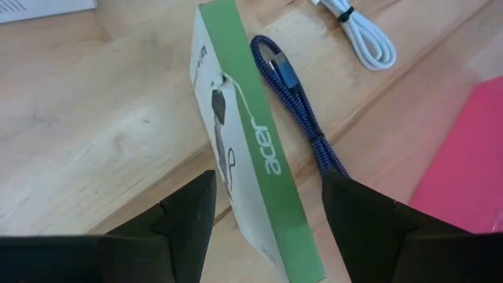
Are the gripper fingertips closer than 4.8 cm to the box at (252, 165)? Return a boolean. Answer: True
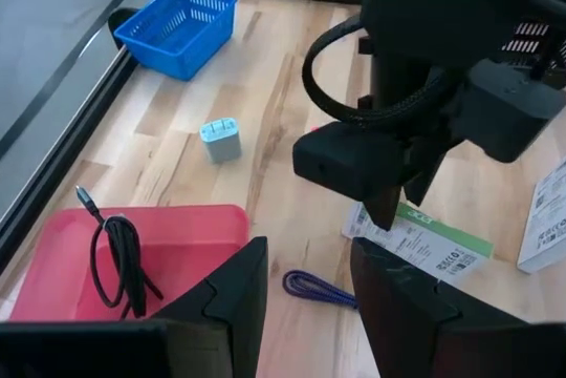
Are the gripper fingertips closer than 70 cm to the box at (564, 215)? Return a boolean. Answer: True
